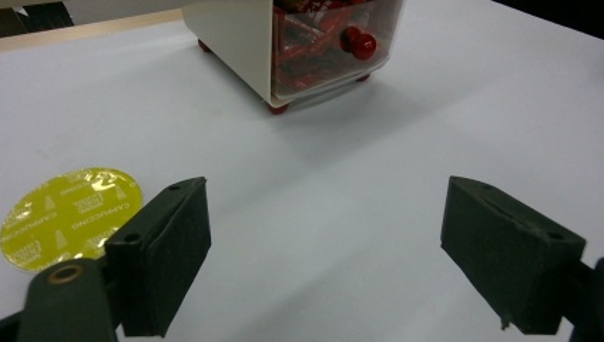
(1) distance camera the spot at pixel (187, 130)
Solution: 22.6 cm
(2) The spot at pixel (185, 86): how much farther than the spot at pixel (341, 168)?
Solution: 5.4 cm
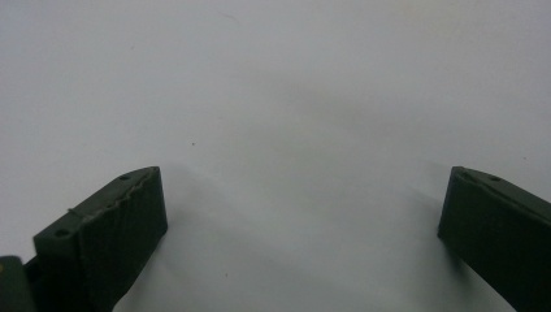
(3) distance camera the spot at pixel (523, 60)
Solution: 13.9 cm
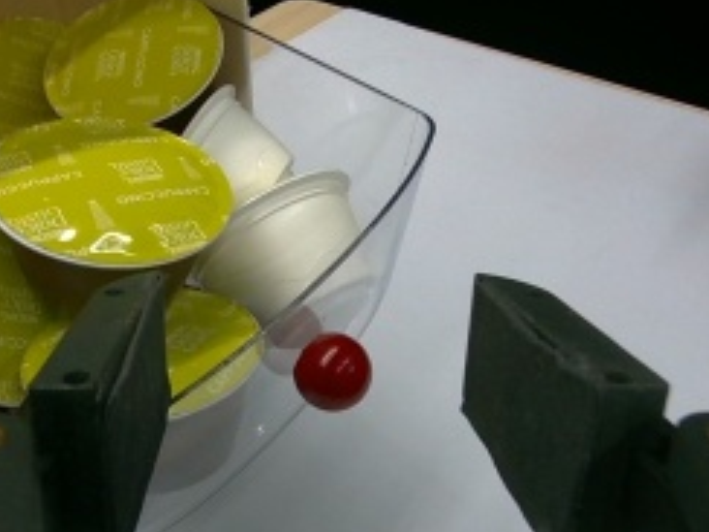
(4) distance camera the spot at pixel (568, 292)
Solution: 33.4 cm
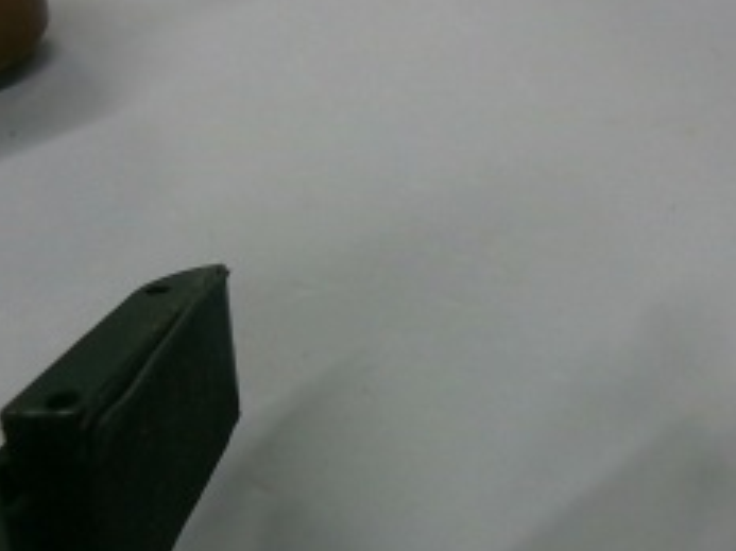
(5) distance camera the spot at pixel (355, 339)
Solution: 12.3 cm
